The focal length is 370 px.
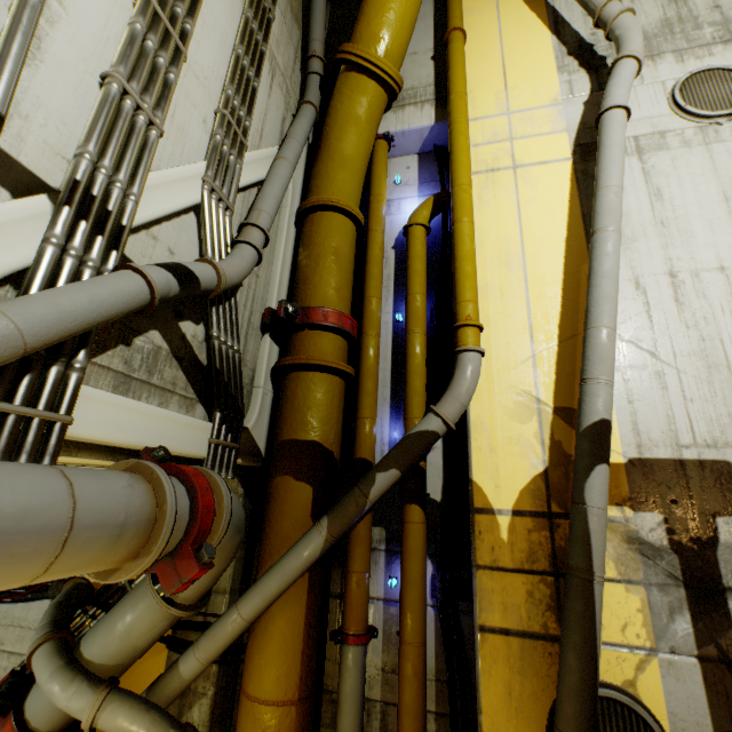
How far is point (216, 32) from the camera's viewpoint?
11.9 ft

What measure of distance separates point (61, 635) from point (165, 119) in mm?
4385

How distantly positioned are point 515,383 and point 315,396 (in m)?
2.08

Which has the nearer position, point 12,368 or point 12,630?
point 12,368

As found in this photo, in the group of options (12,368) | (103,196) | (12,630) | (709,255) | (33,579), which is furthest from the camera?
(12,630)

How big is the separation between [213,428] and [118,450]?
0.78 metres

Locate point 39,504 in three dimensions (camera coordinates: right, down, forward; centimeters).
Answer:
(-131, 56, 147)

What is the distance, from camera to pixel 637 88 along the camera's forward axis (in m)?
4.54

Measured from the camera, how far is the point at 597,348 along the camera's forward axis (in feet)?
10.3

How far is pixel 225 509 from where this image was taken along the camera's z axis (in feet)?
8.18

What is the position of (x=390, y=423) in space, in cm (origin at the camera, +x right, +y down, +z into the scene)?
(29, 69, 434)

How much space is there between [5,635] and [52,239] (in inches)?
194

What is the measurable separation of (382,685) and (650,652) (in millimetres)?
2317

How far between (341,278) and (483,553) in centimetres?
332

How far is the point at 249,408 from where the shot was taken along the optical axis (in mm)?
4000

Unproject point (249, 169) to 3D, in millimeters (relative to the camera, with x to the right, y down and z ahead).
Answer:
(-1261, -2130, 3975)

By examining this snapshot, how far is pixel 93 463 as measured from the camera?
319cm

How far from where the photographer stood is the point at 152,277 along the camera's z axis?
226cm

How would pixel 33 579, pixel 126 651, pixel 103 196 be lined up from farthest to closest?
pixel 126 651 → pixel 103 196 → pixel 33 579

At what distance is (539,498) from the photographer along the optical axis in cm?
333

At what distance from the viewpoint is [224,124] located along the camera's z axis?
3.47 meters

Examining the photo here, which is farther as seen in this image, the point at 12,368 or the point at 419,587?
the point at 419,587

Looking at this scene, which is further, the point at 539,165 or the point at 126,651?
the point at 539,165
